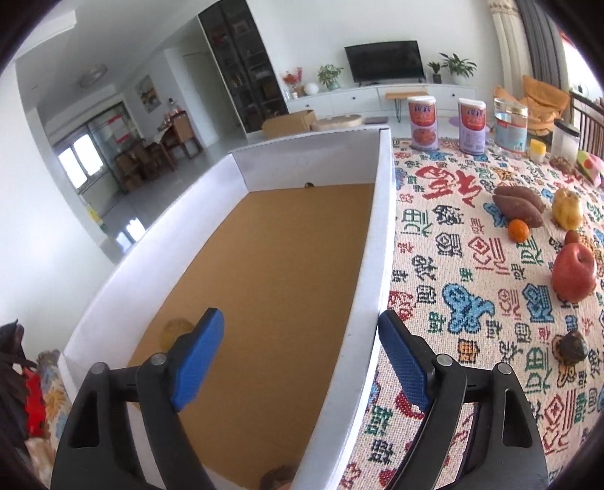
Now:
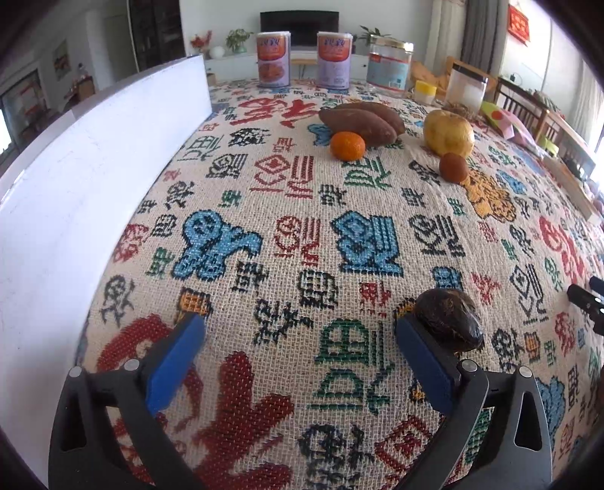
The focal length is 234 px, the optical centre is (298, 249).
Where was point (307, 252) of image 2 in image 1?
[515, 312]
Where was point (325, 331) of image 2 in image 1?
[527, 354]
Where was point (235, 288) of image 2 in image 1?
[488, 336]
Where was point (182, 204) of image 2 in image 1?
[433, 277]
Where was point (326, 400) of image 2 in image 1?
[529, 389]
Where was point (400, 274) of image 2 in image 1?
[553, 321]
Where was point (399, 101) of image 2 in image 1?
[523, 164]
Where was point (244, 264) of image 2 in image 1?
[489, 321]
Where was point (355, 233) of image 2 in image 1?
[533, 298]
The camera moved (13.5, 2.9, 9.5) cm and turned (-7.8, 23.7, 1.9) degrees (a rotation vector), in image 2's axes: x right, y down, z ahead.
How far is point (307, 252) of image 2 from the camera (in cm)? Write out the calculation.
In image 1: (515, 312)
Lens distortion: too large to triangulate
Depth by eye ≈ 13.9 cm
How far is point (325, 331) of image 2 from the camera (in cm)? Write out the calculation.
In image 1: (527, 354)
Lens distortion: too large to triangulate
Depth by eye ≈ 11.0 cm
